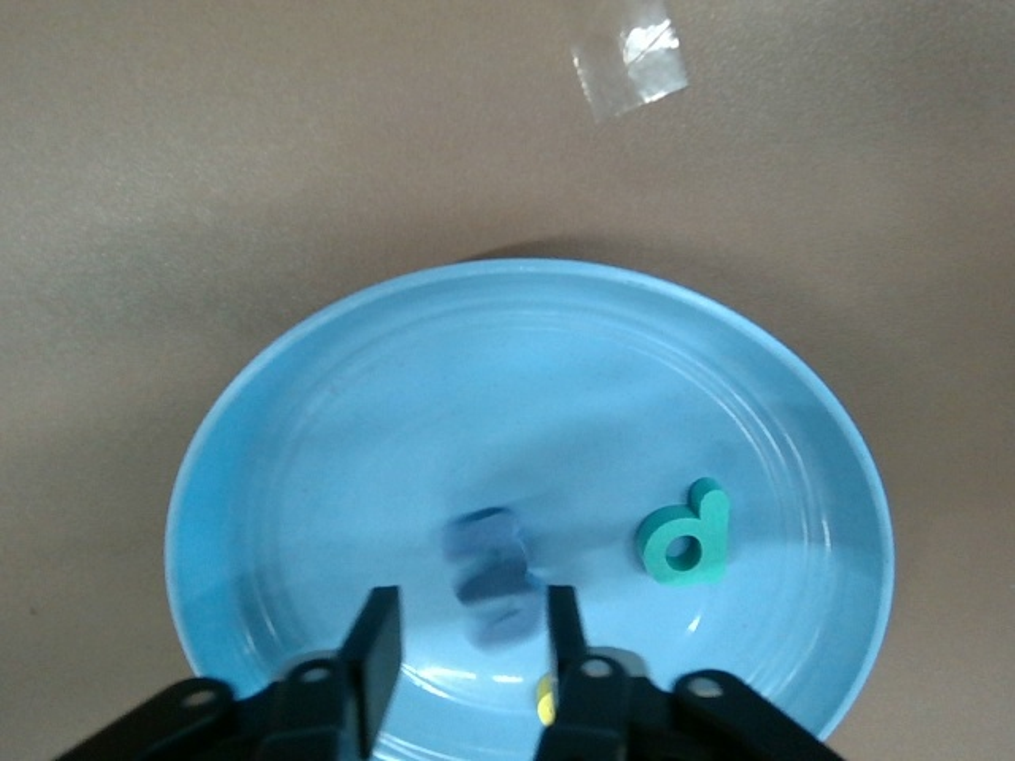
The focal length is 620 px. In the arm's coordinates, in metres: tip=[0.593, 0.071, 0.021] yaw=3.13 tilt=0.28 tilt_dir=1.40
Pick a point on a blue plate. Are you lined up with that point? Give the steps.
Blue plate: pixel (562, 395)
Where the gripper would land: (480, 572)
Error right in the picture: about 0.024 m
Error up in the picture: about 0.055 m
Picture right, in the arm's axes = (cos(yaw), sin(yaw)) = (cos(3.13), sin(3.13)) = (-1.000, 0.012)
Picture up, in the arm's axes = (-sin(yaw), cos(yaw)) = (-0.012, -1.000)
Move = error right * picture right + error up * picture up = 0.024 * (-1.000, 0.012) + 0.055 * (-0.012, -1.000) = (-0.025, -0.055) m
Target = tip + move = (0.593, 0.071) + (-0.025, -0.055) = (0.568, 0.016) m
Length of the move = sqrt((-0.025)^2 + (-0.055)^2) = 0.060 m
Lined up (within 0.02 m)? 0.060 >= 0.02, so no
